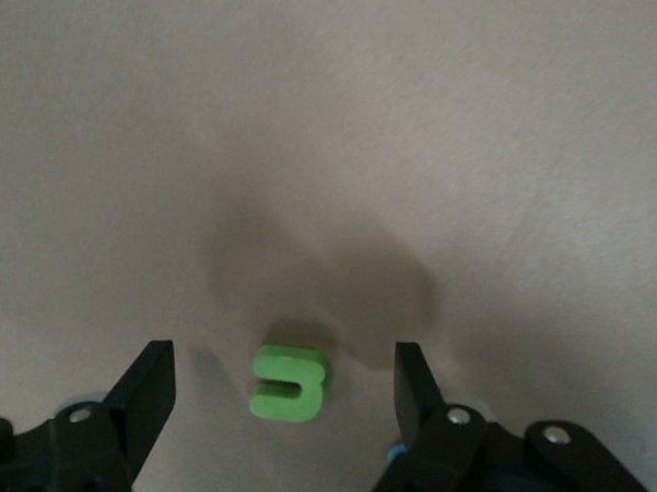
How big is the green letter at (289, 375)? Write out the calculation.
Actual size ~ 2.5 cm
Edges: (285, 422), (292, 346)
Size in the image = sqrt((292 - 285)**2 + (422 - 346)**2) = 76 px
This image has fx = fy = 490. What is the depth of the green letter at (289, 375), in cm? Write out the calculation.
Depth = focal length * actual size / size in the image = 490 * 2.5 / 76 = 16.1 cm
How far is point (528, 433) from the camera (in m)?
0.10
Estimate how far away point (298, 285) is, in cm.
16.2
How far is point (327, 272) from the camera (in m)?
0.16
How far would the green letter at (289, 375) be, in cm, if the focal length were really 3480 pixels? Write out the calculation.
Depth = focal length * actual size / size in the image = 3480 * 2.5 / 76 = 114.5 cm
